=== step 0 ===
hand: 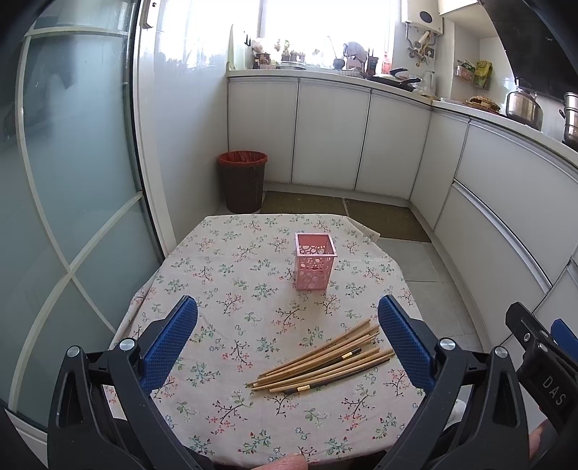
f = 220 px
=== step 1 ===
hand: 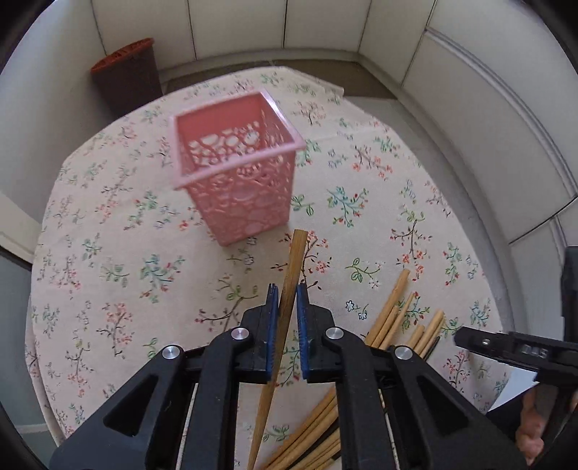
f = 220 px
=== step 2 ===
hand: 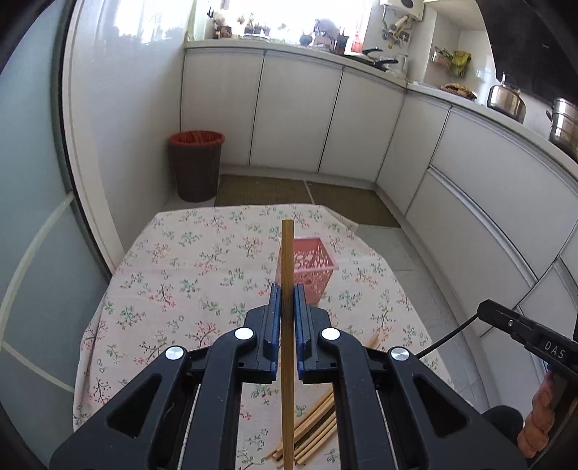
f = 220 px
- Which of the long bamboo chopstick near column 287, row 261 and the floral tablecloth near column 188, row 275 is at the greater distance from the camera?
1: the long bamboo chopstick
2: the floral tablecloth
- 2
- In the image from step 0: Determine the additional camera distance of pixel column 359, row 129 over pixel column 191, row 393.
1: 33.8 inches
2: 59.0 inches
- 1
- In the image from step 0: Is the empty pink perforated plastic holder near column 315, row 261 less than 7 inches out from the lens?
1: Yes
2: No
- 2
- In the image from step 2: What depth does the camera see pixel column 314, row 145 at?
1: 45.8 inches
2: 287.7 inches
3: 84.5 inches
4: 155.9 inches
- 1
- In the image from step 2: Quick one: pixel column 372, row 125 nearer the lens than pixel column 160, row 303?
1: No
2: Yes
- 1
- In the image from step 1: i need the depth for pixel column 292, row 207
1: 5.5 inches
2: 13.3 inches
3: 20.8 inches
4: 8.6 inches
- 4
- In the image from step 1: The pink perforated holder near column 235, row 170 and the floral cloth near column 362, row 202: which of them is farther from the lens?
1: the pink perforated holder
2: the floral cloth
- 2
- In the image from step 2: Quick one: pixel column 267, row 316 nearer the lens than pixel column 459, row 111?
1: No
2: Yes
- 2
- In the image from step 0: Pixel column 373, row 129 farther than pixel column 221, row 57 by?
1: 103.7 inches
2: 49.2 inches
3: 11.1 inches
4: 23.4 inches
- 3
